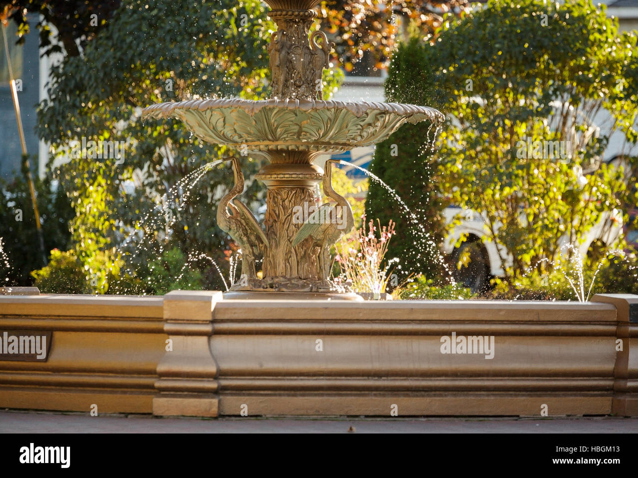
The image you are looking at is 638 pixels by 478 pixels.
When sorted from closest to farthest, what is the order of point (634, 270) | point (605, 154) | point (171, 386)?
point (171, 386) → point (634, 270) → point (605, 154)

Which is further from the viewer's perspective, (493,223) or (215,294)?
(493,223)

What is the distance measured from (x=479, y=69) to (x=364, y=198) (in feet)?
15.1

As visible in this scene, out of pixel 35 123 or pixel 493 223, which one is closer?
pixel 493 223

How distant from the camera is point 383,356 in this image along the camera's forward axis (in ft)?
19.3

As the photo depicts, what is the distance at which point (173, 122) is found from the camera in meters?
13.0

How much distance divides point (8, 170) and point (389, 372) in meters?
21.5

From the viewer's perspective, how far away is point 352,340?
5.89 meters

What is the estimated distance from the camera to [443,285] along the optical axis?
12.9 m

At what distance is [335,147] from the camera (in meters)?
8.04

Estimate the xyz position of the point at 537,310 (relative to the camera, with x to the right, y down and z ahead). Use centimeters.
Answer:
(135, 44, 594)

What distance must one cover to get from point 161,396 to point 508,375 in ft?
6.95

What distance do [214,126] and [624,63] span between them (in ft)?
24.6

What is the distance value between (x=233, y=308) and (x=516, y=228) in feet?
26.3

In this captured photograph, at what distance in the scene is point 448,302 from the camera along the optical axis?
6023mm

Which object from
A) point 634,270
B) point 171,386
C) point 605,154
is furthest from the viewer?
point 605,154

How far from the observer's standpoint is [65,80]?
13.7m

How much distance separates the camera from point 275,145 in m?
7.81

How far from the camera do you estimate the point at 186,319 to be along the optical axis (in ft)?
19.0

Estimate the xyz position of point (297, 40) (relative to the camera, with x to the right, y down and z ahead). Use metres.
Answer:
(-0.18, -1.68, 8.13)

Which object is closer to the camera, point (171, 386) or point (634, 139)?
point (171, 386)

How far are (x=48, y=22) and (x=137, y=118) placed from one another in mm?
4660

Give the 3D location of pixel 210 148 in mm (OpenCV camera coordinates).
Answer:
(-1461, -1220, 13009)
